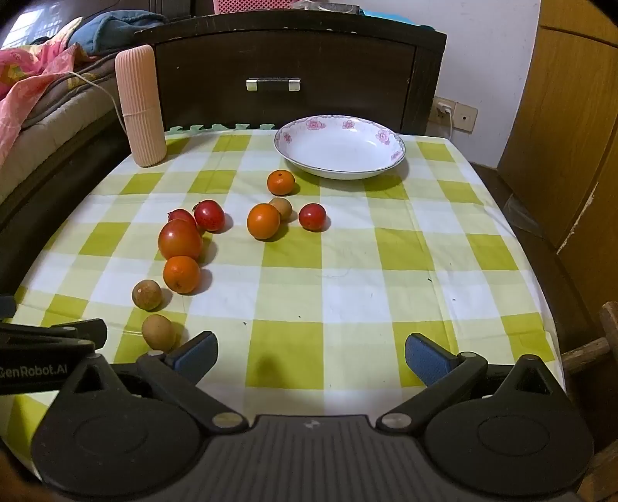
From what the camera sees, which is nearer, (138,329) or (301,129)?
(138,329)

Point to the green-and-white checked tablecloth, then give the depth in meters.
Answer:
(347,294), 0.250 meters

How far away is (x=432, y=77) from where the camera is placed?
380 millimetres

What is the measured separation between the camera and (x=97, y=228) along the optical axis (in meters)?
0.286

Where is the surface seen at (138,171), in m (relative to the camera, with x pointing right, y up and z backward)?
(-0.267, 0.151, -0.374)

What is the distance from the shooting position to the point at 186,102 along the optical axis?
0.446 m

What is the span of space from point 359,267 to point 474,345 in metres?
0.130

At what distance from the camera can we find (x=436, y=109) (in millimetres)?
754

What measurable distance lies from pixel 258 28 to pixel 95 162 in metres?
0.353

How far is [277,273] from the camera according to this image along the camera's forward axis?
0.861 ft

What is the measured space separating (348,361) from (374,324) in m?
0.040

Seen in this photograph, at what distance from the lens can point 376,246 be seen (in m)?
0.289

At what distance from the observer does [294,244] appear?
11.34 inches

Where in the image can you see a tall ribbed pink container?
(140, 106)

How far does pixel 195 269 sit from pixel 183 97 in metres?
0.410

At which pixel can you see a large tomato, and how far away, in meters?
(179, 239), 0.236 meters

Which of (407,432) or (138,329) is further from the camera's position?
(138,329)

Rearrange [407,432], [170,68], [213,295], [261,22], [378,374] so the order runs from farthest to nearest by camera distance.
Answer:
1. [170,68]
2. [261,22]
3. [213,295]
4. [378,374]
5. [407,432]

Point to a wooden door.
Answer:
[571, 128]

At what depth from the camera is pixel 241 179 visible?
36.2cm

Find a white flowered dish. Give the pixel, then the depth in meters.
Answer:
(340,147), 0.413 meters

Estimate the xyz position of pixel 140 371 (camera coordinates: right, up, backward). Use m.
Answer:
(-0.052, -0.032, -0.073)
